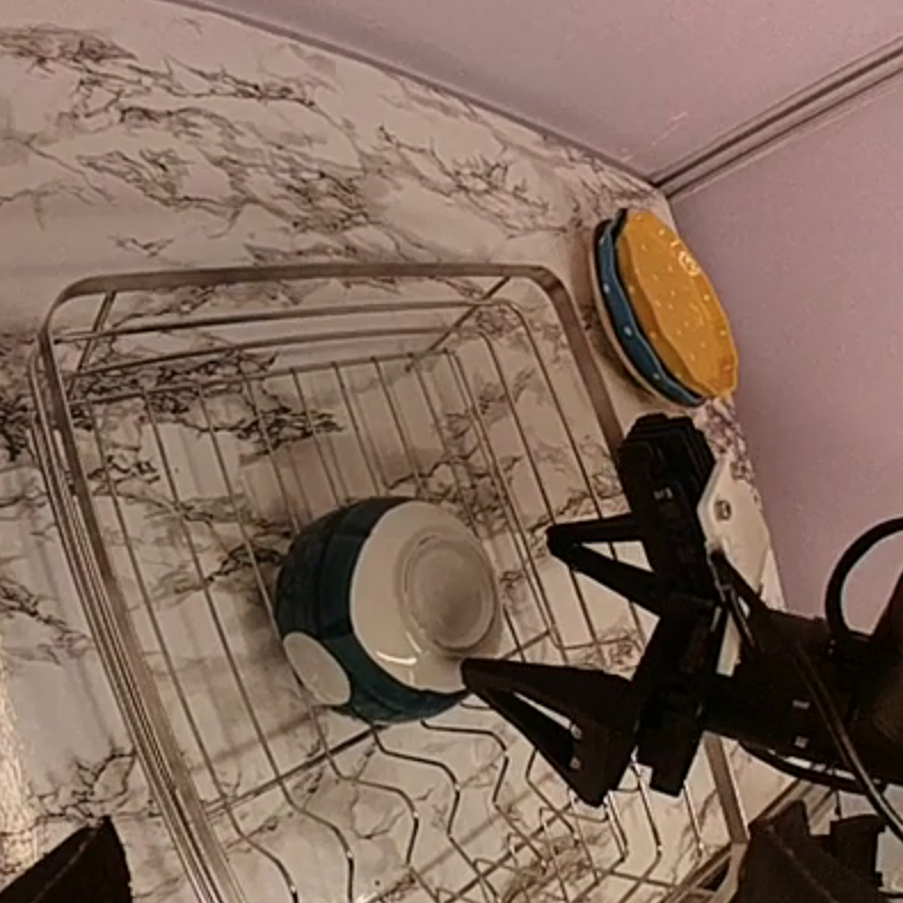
**How wide is the bowl at (387, 602) from the gripper's point of view?
A: 5 centimetres
B: 10 centimetres**
B

**Compute the depth of the blue plate at (629, 334) in camera coordinates.
A: 63 centimetres
B: 31 centimetres**
A

**Report the depth value at the yellow plate at (666, 282).
A: 40 centimetres
B: 71 centimetres**
B

**How far from the yellow plate at (666, 282) is the blue plate at (629, 334)?
A: 12 centimetres
B: 8 centimetres**
A

